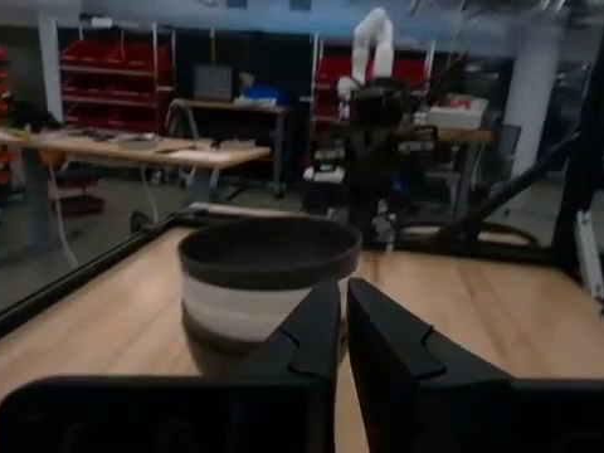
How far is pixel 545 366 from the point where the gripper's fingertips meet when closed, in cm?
43.2

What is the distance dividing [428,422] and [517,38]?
17.296 feet

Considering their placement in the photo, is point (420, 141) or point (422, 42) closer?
point (420, 141)

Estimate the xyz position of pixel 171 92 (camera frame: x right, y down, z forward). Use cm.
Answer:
(-144.9, -149.4, 457.9)

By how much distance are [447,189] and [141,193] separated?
10.530ft

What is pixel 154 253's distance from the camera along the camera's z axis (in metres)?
0.669

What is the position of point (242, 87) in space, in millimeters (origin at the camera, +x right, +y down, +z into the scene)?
(-650, -1519, 4478)

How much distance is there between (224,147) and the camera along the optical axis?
2487mm

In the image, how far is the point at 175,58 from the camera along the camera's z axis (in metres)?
4.547

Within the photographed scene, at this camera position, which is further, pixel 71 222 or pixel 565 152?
pixel 71 222

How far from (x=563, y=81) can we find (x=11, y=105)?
506.2 centimetres

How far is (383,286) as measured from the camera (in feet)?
1.983

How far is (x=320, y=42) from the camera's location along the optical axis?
166.75 inches

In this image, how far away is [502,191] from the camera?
71.4 centimetres

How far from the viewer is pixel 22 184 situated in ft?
11.390

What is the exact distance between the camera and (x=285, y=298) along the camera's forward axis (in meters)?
0.273

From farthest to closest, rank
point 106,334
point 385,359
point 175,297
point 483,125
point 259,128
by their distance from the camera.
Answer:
1. point 259,128
2. point 483,125
3. point 175,297
4. point 106,334
5. point 385,359

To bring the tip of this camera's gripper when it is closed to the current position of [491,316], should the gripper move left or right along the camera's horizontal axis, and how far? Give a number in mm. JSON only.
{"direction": "right", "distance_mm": 241}

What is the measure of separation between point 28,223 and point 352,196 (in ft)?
10.335

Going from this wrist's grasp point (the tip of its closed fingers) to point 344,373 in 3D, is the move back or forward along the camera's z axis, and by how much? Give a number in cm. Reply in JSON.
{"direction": "forward", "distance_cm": 29.3}

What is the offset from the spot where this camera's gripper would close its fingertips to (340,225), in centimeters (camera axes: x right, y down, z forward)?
(2.2, -2.1, 26.1)

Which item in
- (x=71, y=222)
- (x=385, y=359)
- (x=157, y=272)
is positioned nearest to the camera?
(x=385, y=359)

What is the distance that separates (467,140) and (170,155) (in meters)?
1.626

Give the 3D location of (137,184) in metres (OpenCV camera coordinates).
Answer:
(-1.909, -0.490, 4.789)

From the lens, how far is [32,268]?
8.387 feet

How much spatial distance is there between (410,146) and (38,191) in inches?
121.72

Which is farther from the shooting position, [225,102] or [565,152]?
[225,102]
